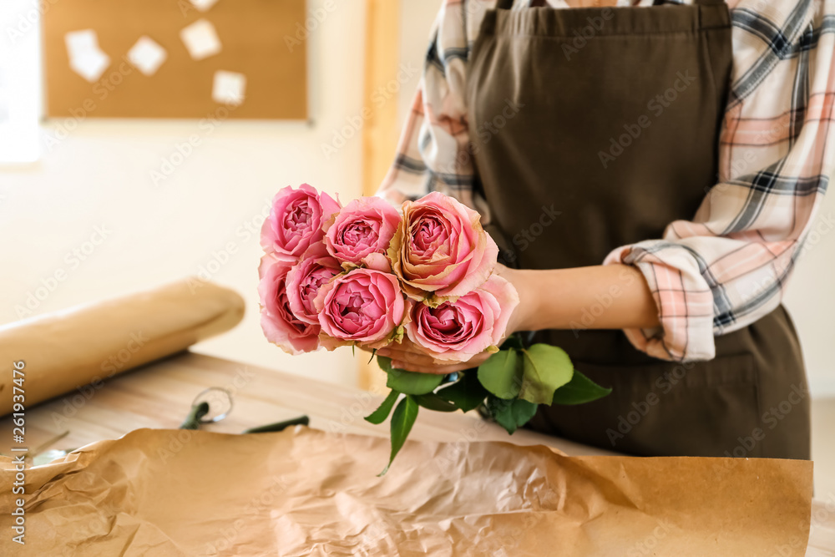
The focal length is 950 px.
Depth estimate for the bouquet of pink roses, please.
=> 70 centimeters
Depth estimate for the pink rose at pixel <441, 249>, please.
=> 67 centimeters
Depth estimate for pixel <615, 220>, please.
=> 99 centimeters
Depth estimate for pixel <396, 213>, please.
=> 70 centimeters
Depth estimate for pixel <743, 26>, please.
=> 92 centimeters
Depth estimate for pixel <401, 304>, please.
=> 69 centimeters
